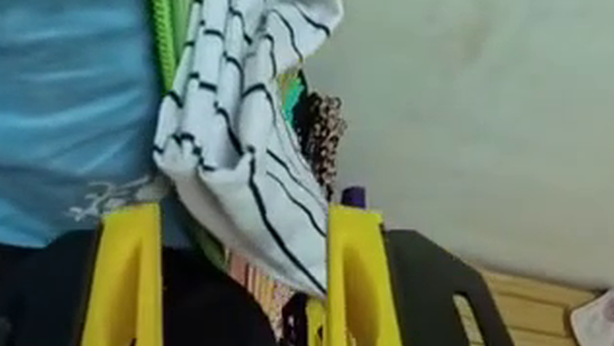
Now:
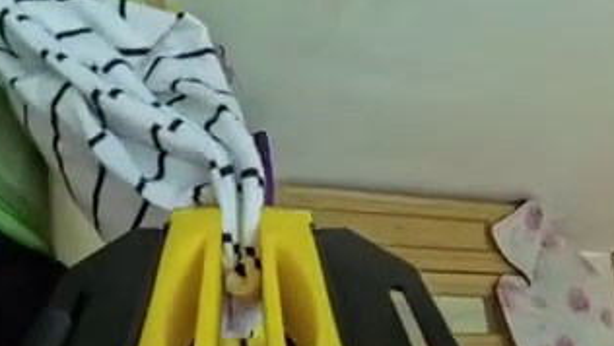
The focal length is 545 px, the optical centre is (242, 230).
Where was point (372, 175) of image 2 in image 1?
[457, 246]
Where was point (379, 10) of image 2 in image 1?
[492, 85]
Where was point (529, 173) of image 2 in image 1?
out of view
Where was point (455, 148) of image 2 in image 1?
[545, 230]
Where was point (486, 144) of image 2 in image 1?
[577, 229]
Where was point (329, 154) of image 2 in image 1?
[419, 220]
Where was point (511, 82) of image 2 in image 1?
[611, 171]
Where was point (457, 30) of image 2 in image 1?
[566, 113]
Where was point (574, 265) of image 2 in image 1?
out of view
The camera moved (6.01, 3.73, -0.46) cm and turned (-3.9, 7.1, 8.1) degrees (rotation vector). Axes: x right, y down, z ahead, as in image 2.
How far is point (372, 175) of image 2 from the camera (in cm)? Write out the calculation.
Match in image 1: (457, 246)
Lens distortion: too large to triangulate
Depth ~ 213.2 cm
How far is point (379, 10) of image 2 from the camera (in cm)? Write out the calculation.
Match in image 1: (492, 85)
Lens distortion: too large to triangulate
Depth ~ 138.2 cm
